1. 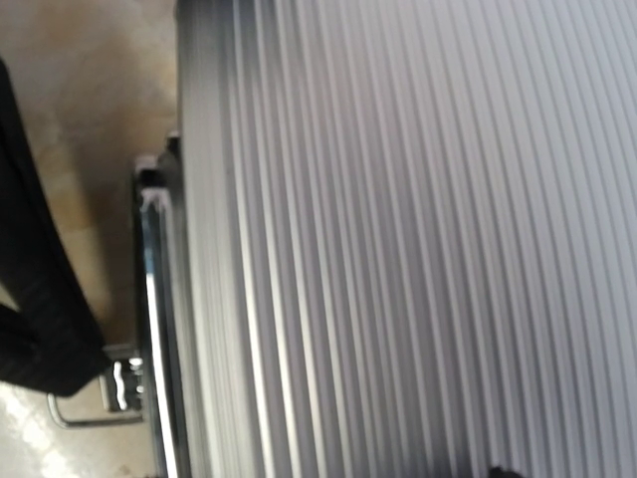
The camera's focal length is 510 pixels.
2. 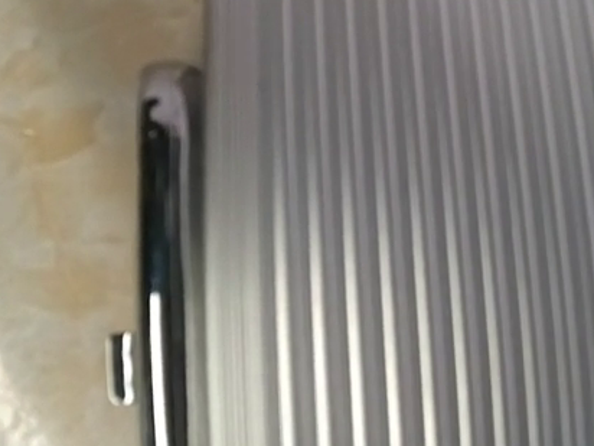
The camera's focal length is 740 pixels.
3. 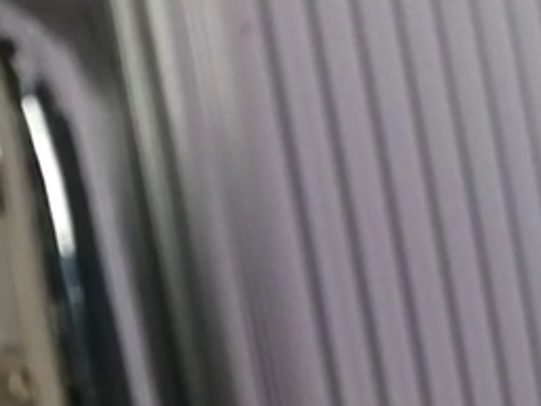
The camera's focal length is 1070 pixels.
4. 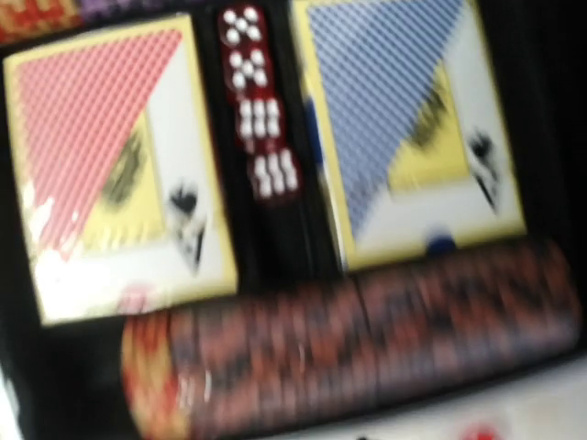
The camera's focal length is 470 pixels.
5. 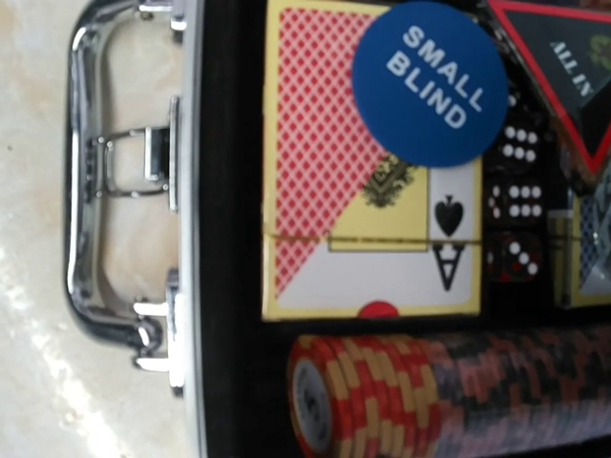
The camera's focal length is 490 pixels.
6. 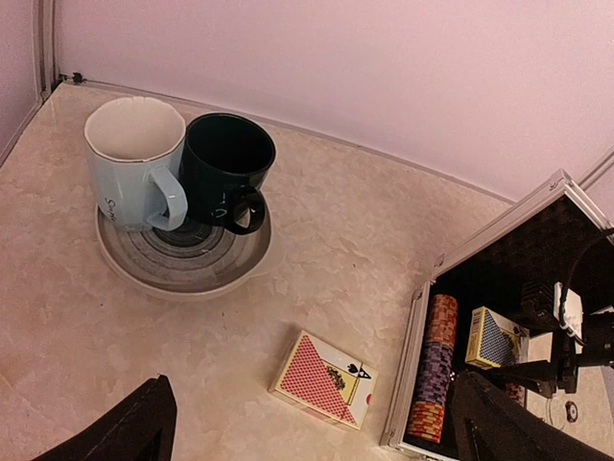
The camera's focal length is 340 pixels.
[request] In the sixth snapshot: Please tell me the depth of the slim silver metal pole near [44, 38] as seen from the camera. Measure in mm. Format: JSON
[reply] {"answer_mm": 325}
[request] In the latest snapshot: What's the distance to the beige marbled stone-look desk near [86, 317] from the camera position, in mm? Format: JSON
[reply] {"answer_mm": 249}
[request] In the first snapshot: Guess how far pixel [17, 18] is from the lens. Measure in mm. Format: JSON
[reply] {"answer_mm": 156}
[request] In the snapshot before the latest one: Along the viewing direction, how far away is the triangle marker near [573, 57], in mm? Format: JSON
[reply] {"answer_mm": 130}
